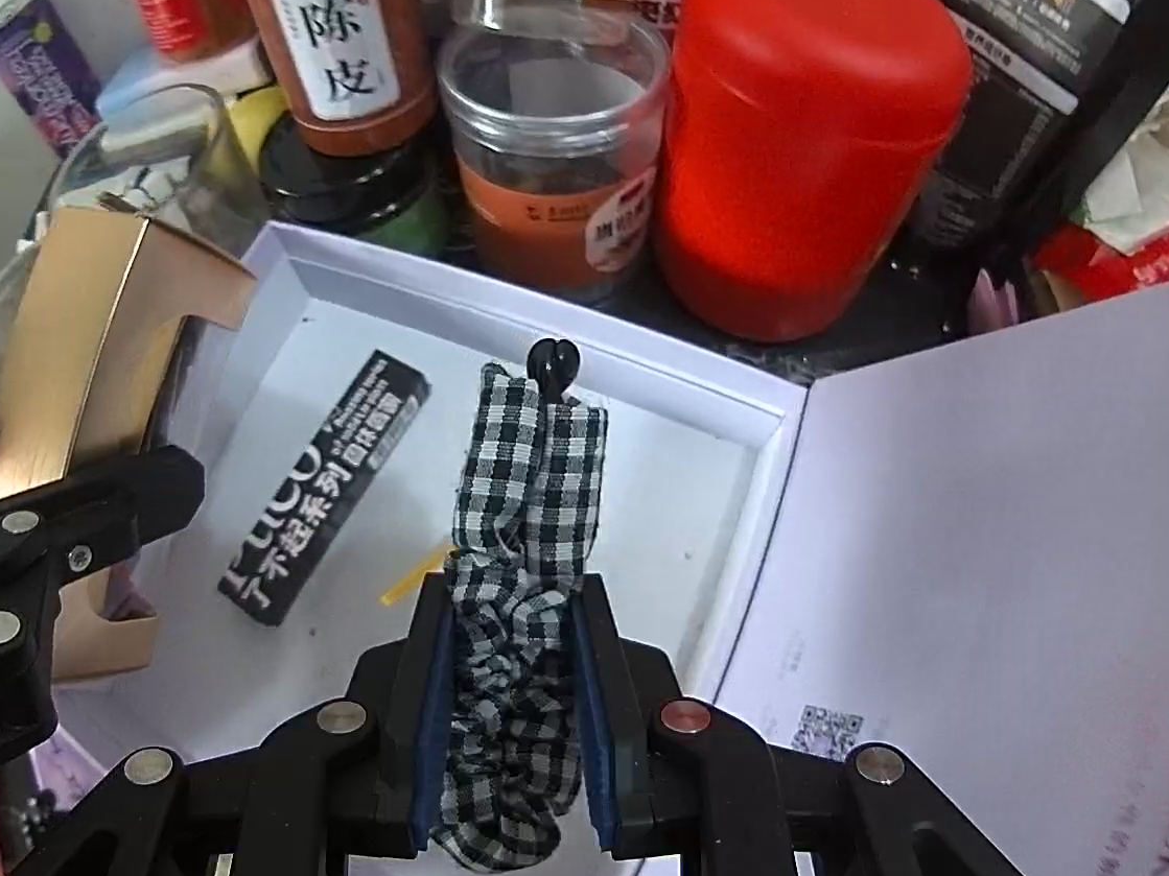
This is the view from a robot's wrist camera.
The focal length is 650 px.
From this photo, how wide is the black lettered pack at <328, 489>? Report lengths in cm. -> Somewhere near 2.9 cm.
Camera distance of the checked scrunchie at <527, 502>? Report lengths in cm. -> 10.9 cm from the camera.
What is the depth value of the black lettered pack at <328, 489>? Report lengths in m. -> About 0.238 m.
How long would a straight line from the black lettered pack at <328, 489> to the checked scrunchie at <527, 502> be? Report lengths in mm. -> approx 149 mm
